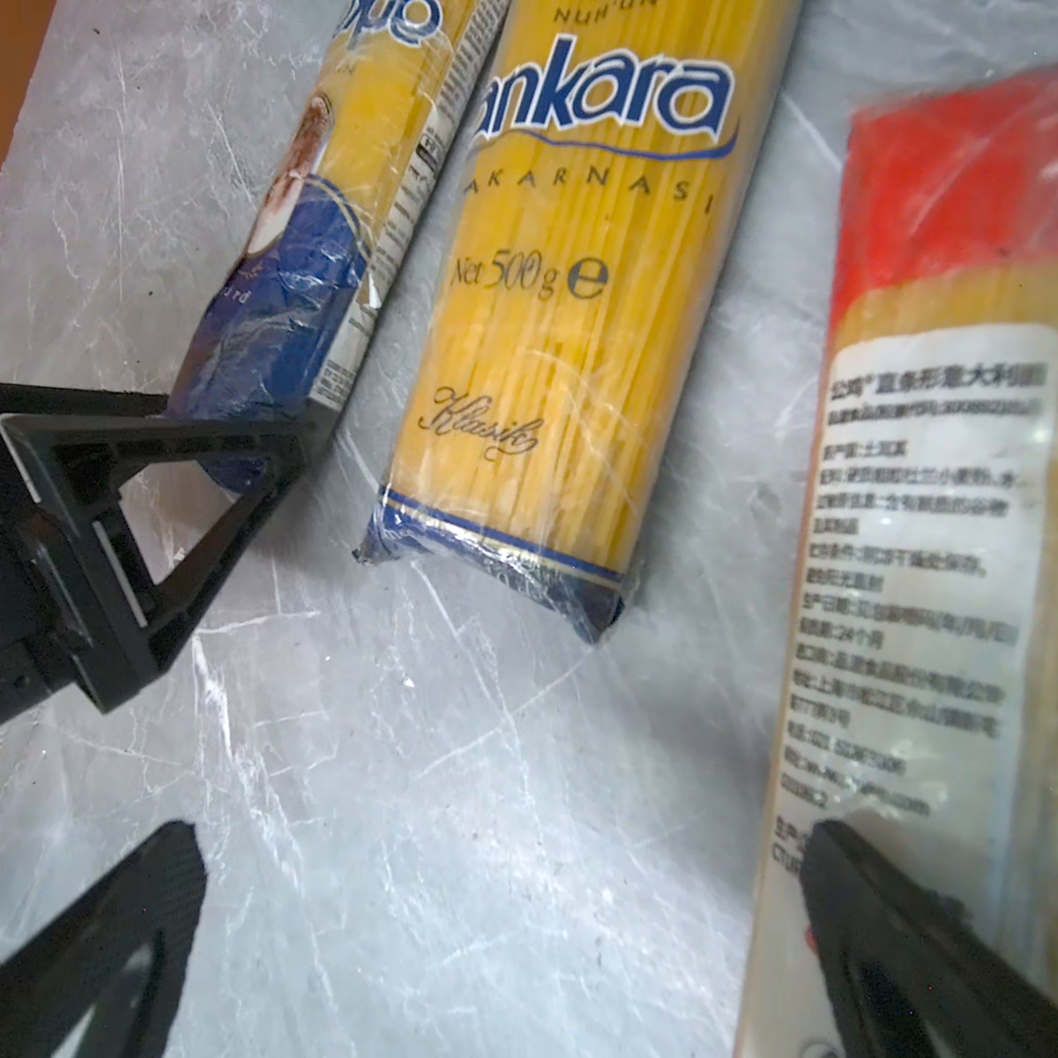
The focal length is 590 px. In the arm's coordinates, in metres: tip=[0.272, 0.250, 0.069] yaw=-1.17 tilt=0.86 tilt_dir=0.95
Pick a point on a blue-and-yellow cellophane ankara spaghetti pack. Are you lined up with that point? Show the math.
Blue-and-yellow cellophane ankara spaghetti pack: at (632, 90)
Spot straight below the gripper: (629, 787)
Offset right in the picture ≈ 0.022 m
Offset up in the picture ≈ 0.148 m
Picture right, in the arm's axes = (cos(yaw), sin(yaw)) = (cos(-1.17), sin(-1.17)) = (0.390, -0.921)
Picture up, in the arm's axes = (-sin(yaw), cos(yaw)) = (0.921, 0.390)
Move = offset right · picture right + offset up · picture up = 0.022 · (0.390, -0.921) + 0.148 · (0.921, 0.390) = (0.145, 0.037) m
Goal = tip + move = (0.272, 0.250) + (0.145, 0.037) = (0.417, 0.287) m
Distance to move = √(0.145² + 0.037²) = 0.150 m
Lined up (within 0.02 m)? 0.150 ≥ 0.02, so no
